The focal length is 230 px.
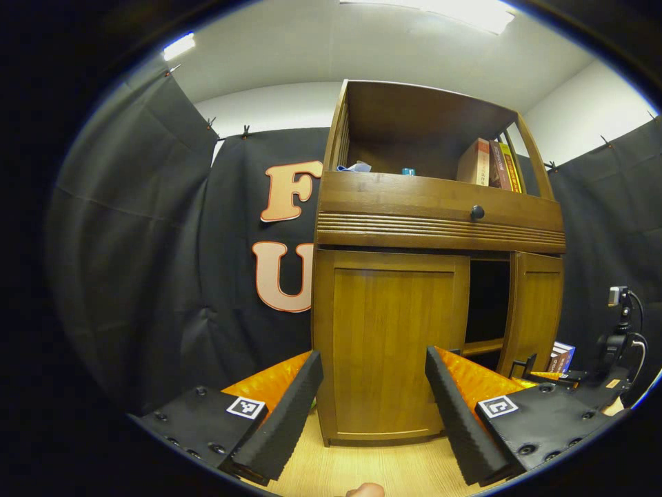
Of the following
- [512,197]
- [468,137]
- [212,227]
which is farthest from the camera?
[212,227]

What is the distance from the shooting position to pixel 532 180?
2.465 ft

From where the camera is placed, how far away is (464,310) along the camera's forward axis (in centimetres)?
32.8

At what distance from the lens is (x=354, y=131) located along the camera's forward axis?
2.505 ft

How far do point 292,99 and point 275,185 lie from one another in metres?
0.821

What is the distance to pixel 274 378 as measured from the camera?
103 mm

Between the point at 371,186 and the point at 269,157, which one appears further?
the point at 269,157

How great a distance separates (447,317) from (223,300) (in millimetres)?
889

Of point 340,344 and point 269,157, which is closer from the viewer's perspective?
point 340,344

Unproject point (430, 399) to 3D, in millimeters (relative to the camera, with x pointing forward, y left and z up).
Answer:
(306, -178, -342)

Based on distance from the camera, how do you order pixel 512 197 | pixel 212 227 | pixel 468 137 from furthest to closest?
pixel 212 227 → pixel 468 137 → pixel 512 197

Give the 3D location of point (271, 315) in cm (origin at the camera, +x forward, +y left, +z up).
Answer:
(89.6, 26.8, -32.1)

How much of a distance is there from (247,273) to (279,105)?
120.5cm

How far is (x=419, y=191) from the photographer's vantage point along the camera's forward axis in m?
0.354

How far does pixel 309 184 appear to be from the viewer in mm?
933

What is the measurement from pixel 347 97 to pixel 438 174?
48.4 centimetres

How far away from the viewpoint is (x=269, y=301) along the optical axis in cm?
89.5

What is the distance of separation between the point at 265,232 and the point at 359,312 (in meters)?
0.696

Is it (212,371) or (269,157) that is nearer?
(212,371)

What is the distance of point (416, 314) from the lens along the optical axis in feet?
1.105

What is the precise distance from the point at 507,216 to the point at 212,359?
1159 millimetres

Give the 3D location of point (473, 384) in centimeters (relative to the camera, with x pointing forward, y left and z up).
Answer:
(7.4, -6.8, -8.0)

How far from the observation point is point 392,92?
52.7 cm
